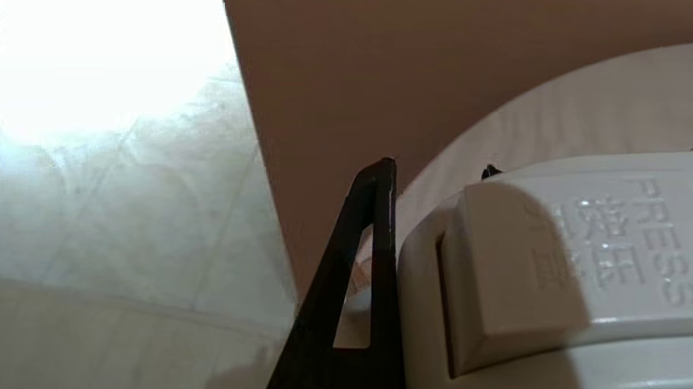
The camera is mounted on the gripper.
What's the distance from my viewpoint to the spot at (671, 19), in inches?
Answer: I'd estimate 14.8 inches.
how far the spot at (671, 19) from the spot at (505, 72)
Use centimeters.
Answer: My estimate is 12.4 centimeters.
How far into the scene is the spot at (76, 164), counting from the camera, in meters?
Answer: 1.340 meters from the camera.
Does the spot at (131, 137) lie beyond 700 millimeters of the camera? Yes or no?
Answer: Yes
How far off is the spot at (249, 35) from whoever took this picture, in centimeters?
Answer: About 47.6 centimeters.
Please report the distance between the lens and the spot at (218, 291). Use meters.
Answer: Approximately 1.143 meters.
